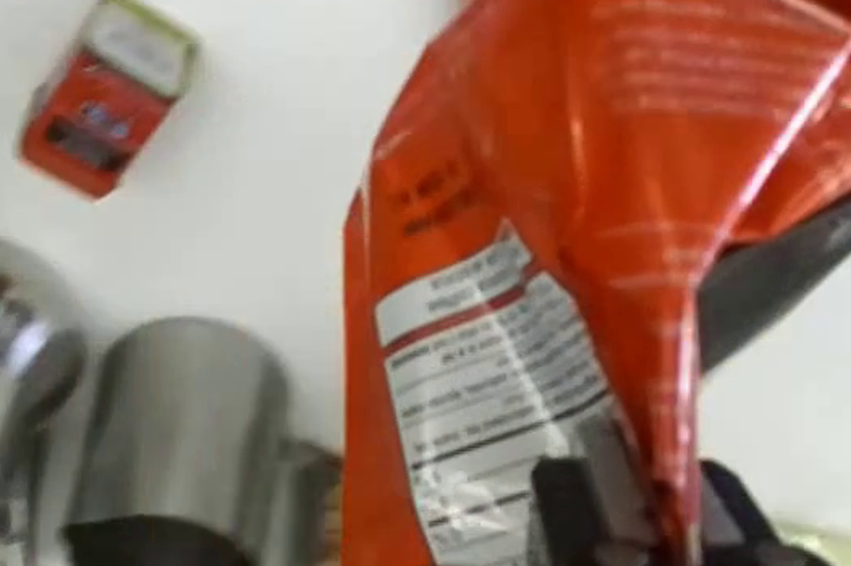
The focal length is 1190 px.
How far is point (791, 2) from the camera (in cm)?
14.3
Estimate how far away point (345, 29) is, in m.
0.503
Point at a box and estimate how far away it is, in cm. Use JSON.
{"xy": [118, 83], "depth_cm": 47.8}
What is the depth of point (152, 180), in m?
0.565
